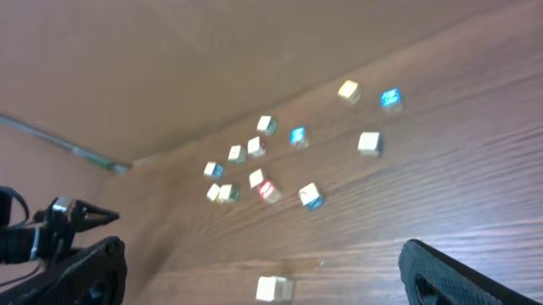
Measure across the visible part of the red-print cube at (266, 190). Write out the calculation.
Physical size ≈ 4.6 cm
Opposite edges: (260, 184), (276, 200)
Apparent size = √((276 - 260)² + (200 - 184)²) = 23 px
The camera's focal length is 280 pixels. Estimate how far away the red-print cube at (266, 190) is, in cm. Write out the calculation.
Distance from the camera = focal length · physical size / apparent size = 280 · 4.6 / 23 = 56.0 cm
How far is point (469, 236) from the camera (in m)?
0.362
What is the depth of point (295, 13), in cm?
50.5
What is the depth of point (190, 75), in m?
0.637
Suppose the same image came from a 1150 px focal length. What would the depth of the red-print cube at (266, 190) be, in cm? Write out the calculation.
Distance from the camera = focal length · physical size / apparent size = 1150 · 4.6 / 23 = 230.0 cm
